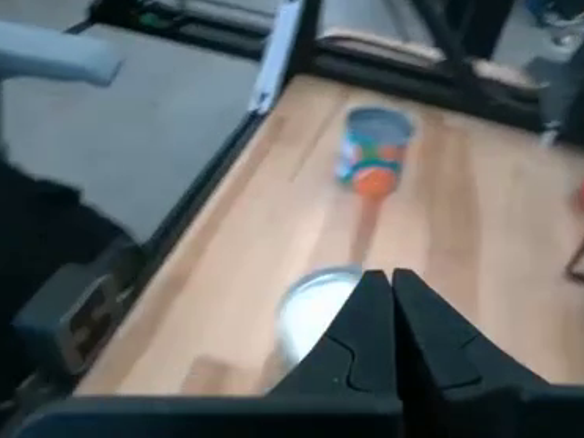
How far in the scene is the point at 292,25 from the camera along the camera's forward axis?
1.863 ft

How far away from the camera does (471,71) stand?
580 millimetres

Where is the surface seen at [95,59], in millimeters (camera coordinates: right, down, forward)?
(-267, -219, 715)

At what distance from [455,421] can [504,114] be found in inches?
23.63

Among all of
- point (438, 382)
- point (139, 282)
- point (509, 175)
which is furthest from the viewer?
point (509, 175)

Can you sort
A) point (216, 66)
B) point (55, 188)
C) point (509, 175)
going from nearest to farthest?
point (509, 175) < point (55, 188) < point (216, 66)

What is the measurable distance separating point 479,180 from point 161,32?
44.4cm

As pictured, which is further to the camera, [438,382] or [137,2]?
[137,2]

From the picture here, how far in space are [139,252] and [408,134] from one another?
243 mm

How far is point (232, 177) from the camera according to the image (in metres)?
0.468

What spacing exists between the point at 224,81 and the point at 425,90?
1789 mm

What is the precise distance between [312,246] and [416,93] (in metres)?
0.296

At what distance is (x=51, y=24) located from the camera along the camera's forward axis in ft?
8.394

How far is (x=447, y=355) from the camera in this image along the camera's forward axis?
0.067 m

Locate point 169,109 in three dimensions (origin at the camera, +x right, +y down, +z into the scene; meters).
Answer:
(-0.482, -0.435, 2.066)

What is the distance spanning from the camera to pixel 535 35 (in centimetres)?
311.9

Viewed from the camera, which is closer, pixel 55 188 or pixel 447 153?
pixel 447 153

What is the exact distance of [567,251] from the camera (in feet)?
1.437

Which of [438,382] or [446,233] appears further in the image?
[446,233]

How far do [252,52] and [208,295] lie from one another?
1.244 ft

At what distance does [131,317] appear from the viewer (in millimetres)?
343

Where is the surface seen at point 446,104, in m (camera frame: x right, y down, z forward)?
(0.188, -0.138, 0.608)

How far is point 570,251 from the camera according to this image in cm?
43.9
